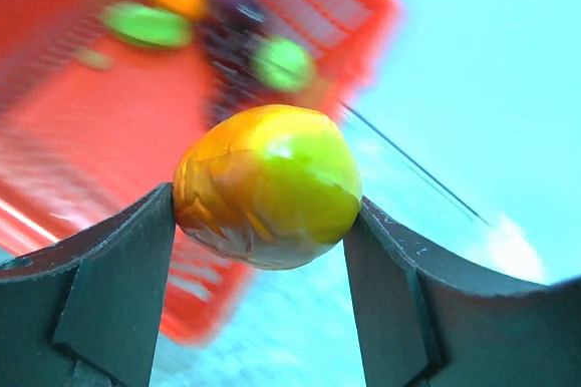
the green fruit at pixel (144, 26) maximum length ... 126 millimeters.
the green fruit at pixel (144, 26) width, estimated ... 55 millimeters.
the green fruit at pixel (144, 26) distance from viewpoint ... 536 millimeters.
